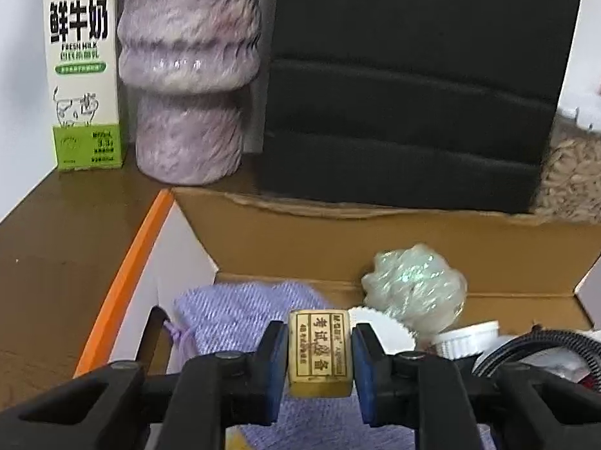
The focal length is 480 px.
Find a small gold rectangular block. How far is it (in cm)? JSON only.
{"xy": [319, 351], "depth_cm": 13.2}
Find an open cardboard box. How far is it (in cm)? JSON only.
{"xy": [390, 235], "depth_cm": 31.3}
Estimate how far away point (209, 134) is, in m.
0.434
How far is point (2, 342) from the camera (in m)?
0.253
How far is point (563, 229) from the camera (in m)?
0.317
